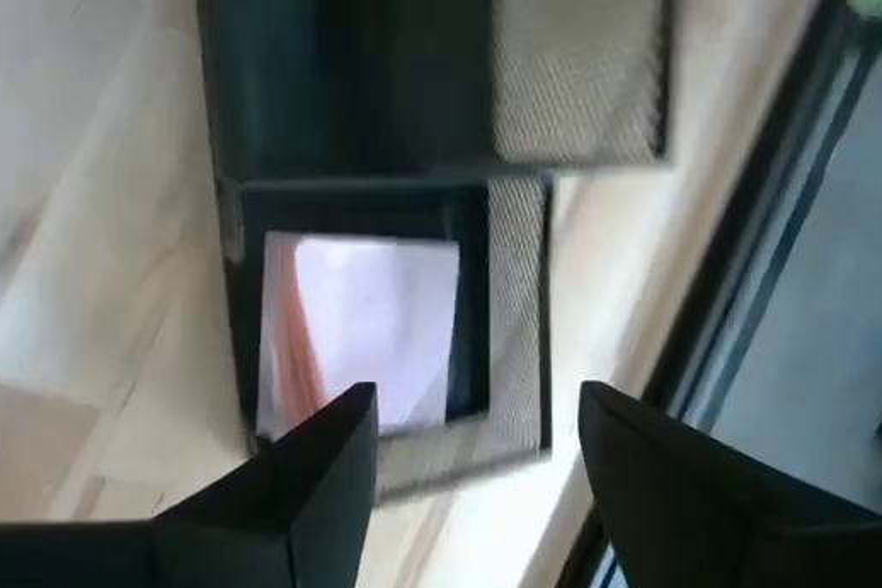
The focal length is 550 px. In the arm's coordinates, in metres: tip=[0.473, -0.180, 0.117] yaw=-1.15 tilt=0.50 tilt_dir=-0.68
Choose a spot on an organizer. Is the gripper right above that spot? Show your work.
Organizer: at (518, 299)
Spot straight below the gripper: (342, 323)
Error right in the picture ≈ 0.084 m
Error up in the picture ≈ 0.003 m
Picture right, in the arm's axes = (cos(yaw), sin(yaw)) = (cos(-1.15), sin(-1.15)) = (0.408, -0.913)
Picture up, in the arm's axes = (-sin(yaw), cos(yaw)) = (0.913, 0.408)
Move = error right * picture right + error up * picture up = 0.084 * (0.408, -0.913) + 0.003 * (0.913, 0.408) = (0.037, -0.075) m
Target = tip + move = (0.473, -0.180) + (0.037, -0.075) = (0.510, -0.255) m
Length of the move = sqrt(0.037^2 + (-0.075)^2) = 0.084 m
Lined up (within 0.02 m)? 0.084 >= 0.02, so no
